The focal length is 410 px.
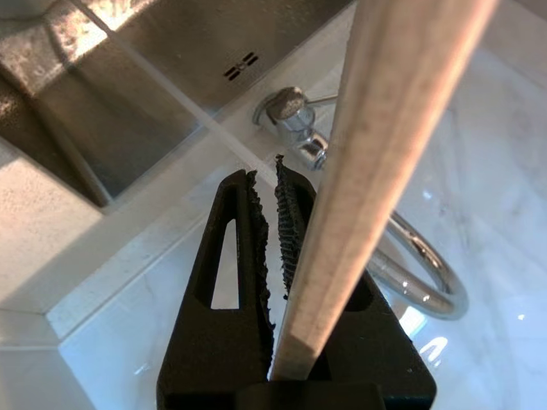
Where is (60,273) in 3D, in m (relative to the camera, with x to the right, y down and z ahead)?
(-0.258, 0.084, 0.476)

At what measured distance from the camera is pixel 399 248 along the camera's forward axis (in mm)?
528

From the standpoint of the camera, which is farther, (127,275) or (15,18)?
(127,275)

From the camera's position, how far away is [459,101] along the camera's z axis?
0.62 meters

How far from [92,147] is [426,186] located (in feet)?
1.45

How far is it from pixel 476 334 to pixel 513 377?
57 millimetres

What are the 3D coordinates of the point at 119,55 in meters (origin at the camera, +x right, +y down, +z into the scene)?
(-0.207, -0.202, 0.533)

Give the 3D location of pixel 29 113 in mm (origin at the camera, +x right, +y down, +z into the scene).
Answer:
(-299, -113, 473)

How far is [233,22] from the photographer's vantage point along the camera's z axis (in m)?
0.55

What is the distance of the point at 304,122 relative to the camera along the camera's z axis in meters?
0.51

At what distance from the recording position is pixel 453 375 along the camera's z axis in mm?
510

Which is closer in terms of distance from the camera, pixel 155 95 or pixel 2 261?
pixel 2 261

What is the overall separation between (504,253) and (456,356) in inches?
5.72

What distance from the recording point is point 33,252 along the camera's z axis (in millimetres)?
403

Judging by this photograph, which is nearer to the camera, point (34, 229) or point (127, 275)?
point (34, 229)

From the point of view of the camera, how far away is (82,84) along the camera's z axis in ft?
1.71

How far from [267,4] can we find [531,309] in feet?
1.67

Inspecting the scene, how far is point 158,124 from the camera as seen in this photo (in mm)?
511

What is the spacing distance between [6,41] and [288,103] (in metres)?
0.34

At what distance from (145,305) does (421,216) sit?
383 mm

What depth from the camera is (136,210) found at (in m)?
0.51
